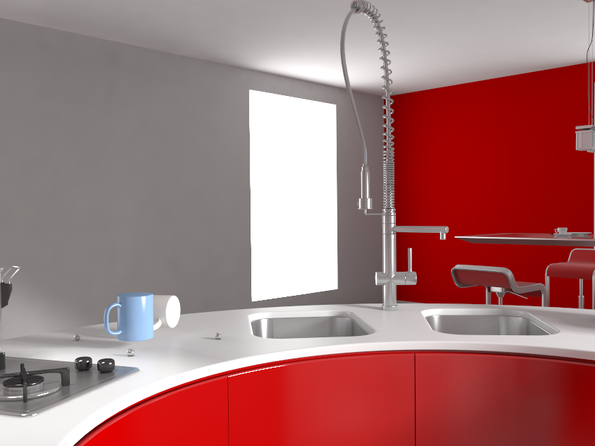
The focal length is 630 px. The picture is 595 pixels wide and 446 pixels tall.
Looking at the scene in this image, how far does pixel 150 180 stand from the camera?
5.40m

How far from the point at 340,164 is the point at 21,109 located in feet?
11.8

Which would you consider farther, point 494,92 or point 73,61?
point 494,92

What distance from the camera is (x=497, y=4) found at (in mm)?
4316

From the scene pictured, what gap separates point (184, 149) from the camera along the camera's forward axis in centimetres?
565

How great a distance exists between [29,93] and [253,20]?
1.74m

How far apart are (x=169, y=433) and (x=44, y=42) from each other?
4.33 meters

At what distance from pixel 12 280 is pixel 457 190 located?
4.67m

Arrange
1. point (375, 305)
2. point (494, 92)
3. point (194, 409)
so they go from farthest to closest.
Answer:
point (494, 92) → point (375, 305) → point (194, 409)

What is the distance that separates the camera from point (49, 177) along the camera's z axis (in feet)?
15.7

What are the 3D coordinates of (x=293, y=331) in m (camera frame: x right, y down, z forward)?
(-0.01, 0.33, 1.92)

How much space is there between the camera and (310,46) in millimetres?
5356

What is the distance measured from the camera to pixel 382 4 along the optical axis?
14.1 ft

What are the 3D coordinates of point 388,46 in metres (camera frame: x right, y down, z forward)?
(0.78, -1.52, 5.38)

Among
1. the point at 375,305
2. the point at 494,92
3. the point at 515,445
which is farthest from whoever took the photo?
the point at 494,92

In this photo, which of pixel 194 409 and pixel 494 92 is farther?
pixel 494 92

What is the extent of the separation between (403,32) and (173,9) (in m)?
1.81

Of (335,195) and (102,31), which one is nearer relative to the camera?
(102,31)

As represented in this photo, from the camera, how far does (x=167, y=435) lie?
1.15 metres

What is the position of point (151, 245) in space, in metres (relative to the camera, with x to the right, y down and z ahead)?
(-1.26, 0.19, 5.41)

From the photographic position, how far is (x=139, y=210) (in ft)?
17.5

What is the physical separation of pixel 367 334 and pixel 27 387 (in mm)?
899

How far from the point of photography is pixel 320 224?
7319mm
